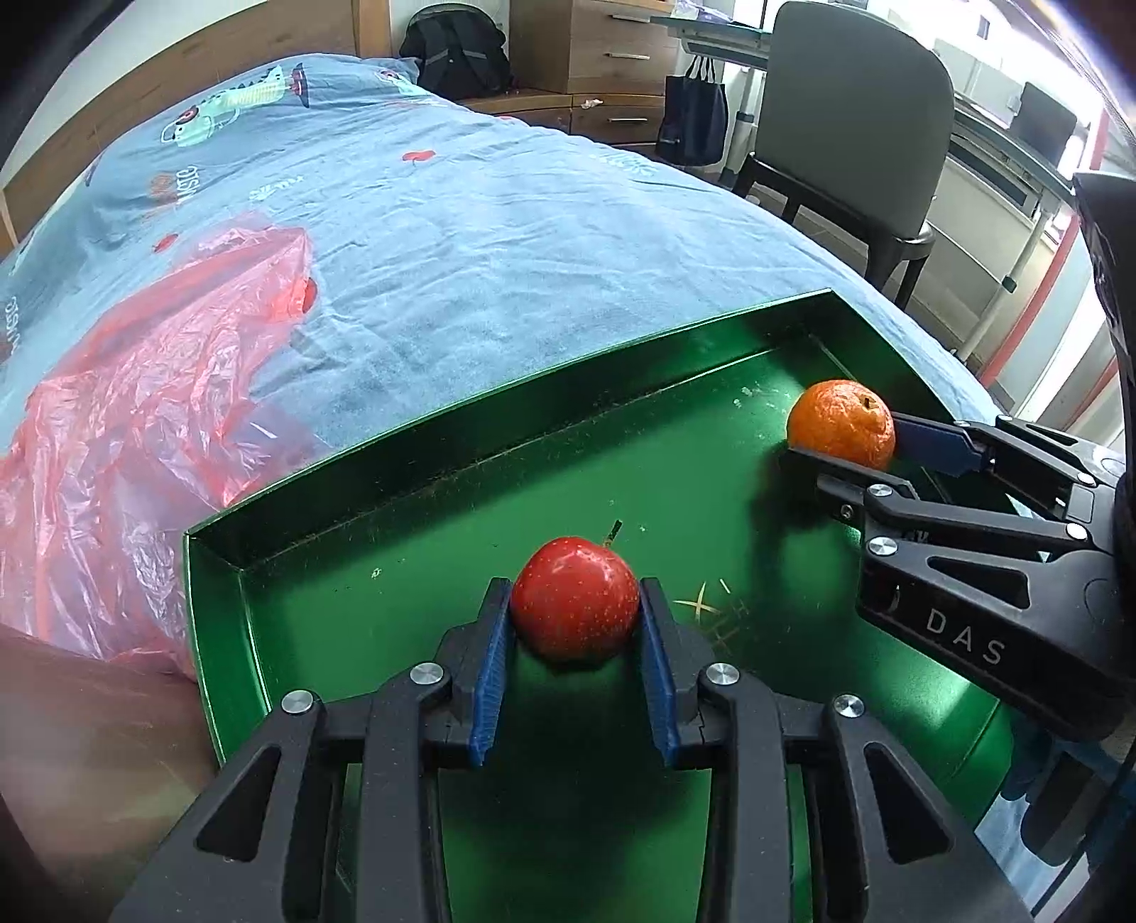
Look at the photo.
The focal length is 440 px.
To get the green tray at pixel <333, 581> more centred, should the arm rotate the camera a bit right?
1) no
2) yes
1)
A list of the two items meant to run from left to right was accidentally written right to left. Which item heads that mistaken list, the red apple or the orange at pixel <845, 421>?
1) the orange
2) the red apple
1)
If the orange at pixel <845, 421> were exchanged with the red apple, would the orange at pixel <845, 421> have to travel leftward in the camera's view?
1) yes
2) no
1)
